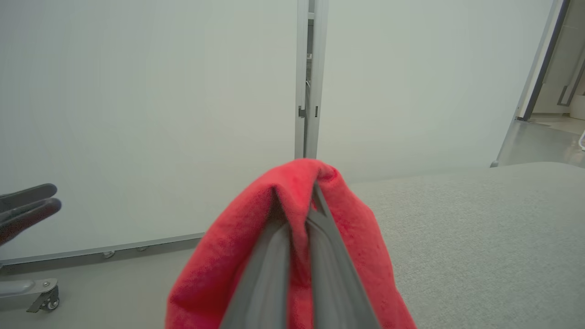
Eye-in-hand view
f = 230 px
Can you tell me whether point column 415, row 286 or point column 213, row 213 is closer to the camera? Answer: Point column 415, row 286.
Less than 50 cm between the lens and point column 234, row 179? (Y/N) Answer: N.
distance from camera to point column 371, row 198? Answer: About 47.0 cm.
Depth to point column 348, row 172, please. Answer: About 84.7 cm.
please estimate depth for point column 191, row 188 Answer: About 71.0 cm.
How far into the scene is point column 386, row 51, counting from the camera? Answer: About 70.4 cm.
